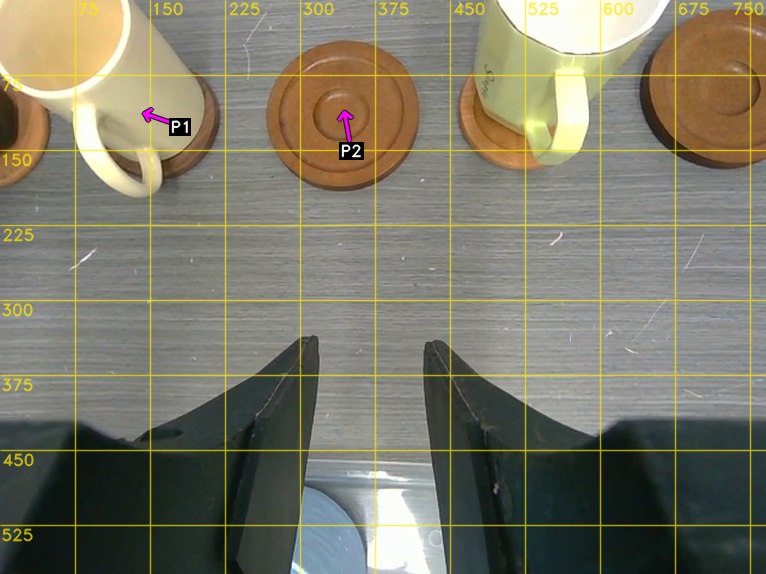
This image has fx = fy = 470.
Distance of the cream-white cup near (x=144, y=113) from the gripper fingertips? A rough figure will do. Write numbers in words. Twenty-three centimetres
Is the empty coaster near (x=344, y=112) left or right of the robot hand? Left
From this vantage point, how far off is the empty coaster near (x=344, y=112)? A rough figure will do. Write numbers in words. Thirty-four centimetres
